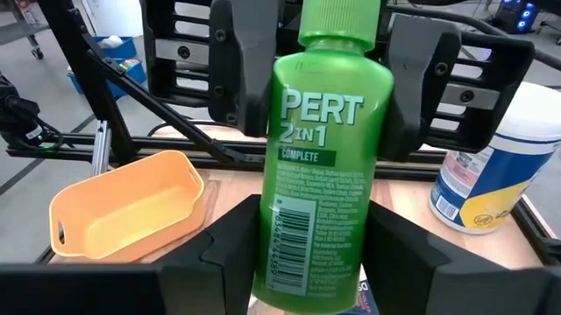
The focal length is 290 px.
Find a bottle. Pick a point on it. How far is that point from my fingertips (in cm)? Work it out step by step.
Where the fingertips would meet: pixel (308, 207), depth ≈ 10.9 cm
Bottle: pixel (331, 84), depth ≈ 7.8 cm
Forward = object depth − fingertip depth = 7.8 − 10.9 = -3.1 cm
Right of the fingertips ≈ 0.3 cm
Down from the fingertips ≈ -3.9 cm
Total distance = √(forward² + right² + down²) = √((-3.1)² + 0.3² + (-3.9)²) = 5.0 cm
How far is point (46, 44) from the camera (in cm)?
348.8
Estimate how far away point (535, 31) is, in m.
3.58
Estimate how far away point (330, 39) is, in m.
0.08
